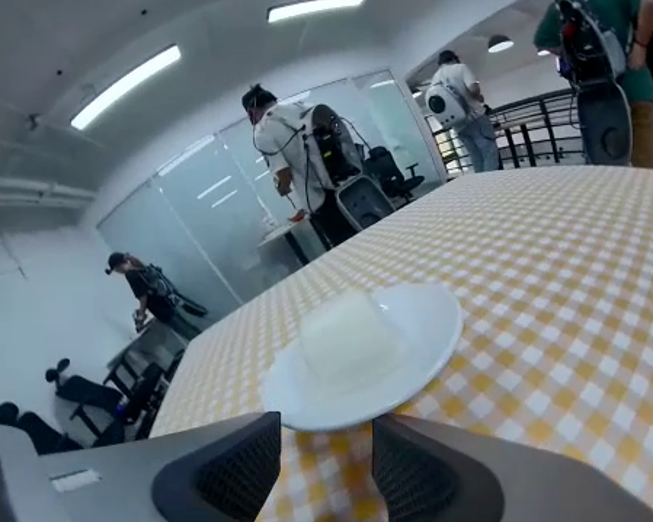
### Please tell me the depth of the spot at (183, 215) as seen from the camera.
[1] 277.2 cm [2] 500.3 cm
1

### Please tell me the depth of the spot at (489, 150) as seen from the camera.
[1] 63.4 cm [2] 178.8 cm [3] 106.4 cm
2

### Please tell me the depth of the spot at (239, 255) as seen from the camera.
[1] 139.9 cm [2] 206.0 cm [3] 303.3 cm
3

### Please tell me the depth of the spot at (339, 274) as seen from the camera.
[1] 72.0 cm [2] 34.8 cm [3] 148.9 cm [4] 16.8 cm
2

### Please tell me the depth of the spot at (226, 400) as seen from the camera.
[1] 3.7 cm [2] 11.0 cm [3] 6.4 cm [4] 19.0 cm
4

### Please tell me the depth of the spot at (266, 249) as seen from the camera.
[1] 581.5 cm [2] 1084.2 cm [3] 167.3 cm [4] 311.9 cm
4

